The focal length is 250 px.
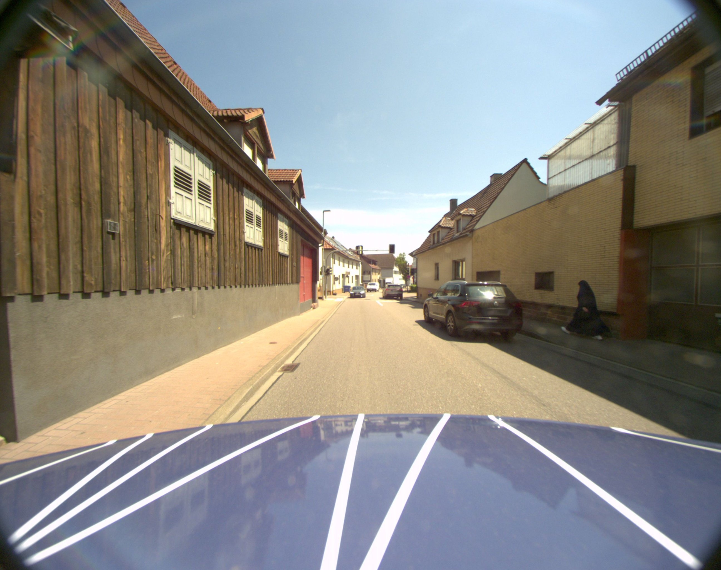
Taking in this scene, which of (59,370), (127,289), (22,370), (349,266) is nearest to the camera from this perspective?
(22,370)

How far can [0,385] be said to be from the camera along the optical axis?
2.19 metres

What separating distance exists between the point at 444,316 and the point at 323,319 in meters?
6.47

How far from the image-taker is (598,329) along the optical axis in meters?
6.53

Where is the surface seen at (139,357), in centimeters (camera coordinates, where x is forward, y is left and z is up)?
(356, 313, -98)

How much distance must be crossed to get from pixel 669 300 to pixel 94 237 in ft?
35.5

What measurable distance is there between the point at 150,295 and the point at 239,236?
9.43 feet

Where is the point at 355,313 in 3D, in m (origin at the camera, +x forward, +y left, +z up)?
(14.54, 0.37, -1.46)

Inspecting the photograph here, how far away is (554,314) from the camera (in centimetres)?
873

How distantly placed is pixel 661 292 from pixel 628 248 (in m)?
1.31

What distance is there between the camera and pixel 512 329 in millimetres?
5755

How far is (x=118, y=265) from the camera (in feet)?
10.6

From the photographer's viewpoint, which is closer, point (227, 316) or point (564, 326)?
point (227, 316)

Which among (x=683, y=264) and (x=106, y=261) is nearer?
(x=106, y=261)

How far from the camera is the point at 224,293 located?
569 cm

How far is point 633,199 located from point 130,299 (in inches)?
412

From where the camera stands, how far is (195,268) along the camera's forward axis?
15.2ft

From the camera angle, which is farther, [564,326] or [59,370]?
[564,326]

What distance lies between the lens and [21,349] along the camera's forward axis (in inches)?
91.7

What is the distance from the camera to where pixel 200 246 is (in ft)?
15.7

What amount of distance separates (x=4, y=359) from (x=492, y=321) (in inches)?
279

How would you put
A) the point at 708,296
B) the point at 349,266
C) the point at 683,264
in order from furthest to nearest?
the point at 349,266 > the point at 683,264 > the point at 708,296

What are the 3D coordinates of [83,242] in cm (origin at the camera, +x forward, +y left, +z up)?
(280, 309, 50)
